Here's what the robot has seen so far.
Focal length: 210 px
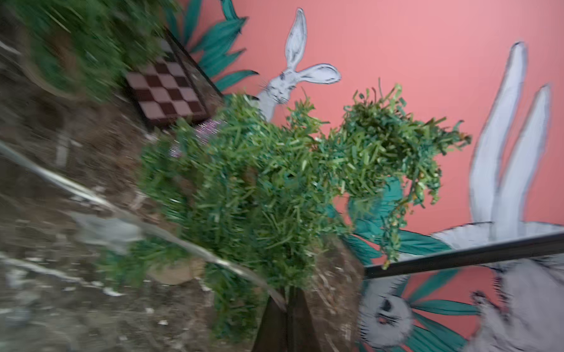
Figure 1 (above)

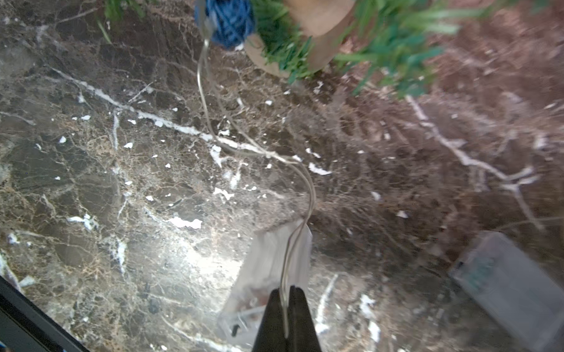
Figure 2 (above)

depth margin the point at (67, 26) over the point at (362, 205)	37 millimetres
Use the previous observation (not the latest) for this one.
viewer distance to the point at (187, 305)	358 millimetres
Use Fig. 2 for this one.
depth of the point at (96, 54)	227 millimetres
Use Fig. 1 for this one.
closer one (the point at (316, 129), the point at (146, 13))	the point at (316, 129)
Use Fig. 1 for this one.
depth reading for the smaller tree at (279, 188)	165 millimetres
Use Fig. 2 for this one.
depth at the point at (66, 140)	218 millimetres
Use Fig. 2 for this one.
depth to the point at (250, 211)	200 millimetres
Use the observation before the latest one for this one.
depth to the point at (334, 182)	145 millimetres
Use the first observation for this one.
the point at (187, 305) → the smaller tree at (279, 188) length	319 millimetres
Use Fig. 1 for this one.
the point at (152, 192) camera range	227 millimetres
